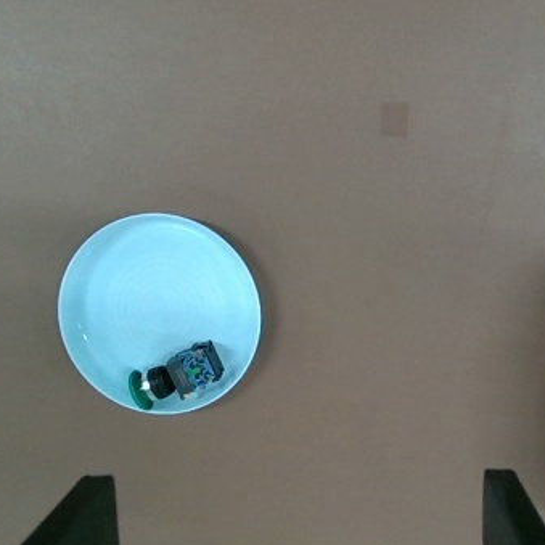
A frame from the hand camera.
- Quick check: width of the light blue plate at (x=156, y=283) (millimetres)?
- 184 millimetres.
